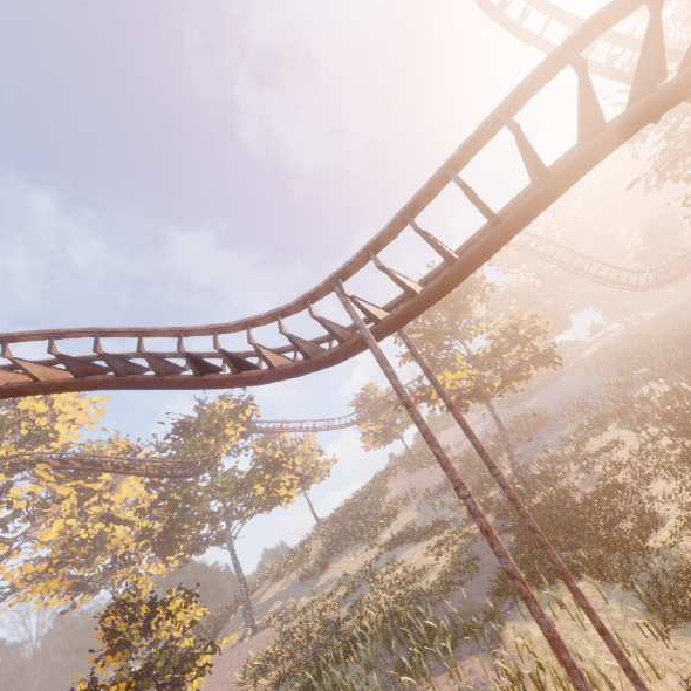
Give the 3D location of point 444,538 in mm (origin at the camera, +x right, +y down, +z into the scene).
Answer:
(6530, 12654, 24824)

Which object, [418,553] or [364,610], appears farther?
[418,553]

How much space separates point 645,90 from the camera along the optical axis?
209 inches

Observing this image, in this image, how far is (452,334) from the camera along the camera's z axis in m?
26.4

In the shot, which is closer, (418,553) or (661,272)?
(418,553)

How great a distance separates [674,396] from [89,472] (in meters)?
44.9

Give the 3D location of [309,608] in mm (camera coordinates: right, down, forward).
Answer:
(-2369, 17570, 25460)

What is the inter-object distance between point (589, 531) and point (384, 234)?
16.3m

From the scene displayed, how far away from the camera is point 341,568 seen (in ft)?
107

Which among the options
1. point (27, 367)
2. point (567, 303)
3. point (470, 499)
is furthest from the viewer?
point (567, 303)

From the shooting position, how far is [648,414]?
2188cm

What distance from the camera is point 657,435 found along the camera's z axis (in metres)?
19.8

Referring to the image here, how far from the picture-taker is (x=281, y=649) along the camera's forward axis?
2205 cm

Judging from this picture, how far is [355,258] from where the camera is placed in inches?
255

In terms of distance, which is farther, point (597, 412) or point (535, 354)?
point (597, 412)

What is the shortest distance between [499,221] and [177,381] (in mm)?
7267

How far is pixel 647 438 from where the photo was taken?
819 inches

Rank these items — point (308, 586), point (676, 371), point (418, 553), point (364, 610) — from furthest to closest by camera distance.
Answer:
point (308, 586) > point (676, 371) > point (418, 553) > point (364, 610)

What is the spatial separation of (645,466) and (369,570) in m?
19.4

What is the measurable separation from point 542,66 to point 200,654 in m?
21.4

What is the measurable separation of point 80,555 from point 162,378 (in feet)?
135

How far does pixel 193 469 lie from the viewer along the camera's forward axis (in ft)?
102

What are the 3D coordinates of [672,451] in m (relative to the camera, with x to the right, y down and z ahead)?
(15.57, 5.02, 17.71)
